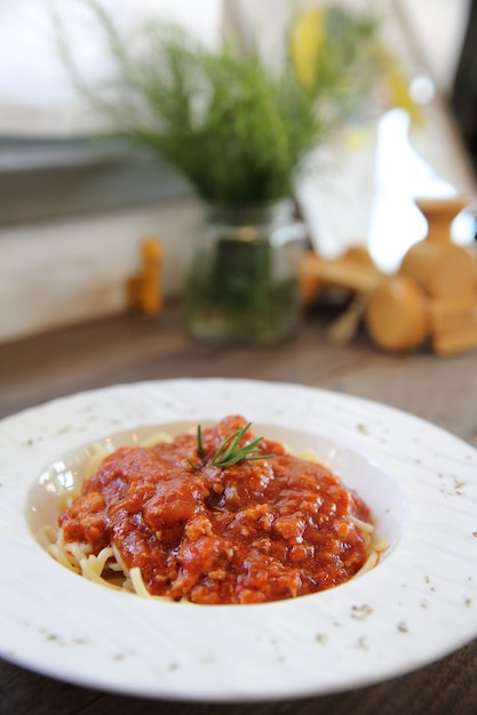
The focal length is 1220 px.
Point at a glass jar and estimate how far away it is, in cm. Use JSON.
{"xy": [246, 275], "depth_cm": 92.5}
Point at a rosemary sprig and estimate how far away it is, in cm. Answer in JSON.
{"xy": [229, 450], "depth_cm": 60.6}
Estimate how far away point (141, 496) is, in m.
0.582
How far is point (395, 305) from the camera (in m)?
0.926
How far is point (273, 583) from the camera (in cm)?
54.2
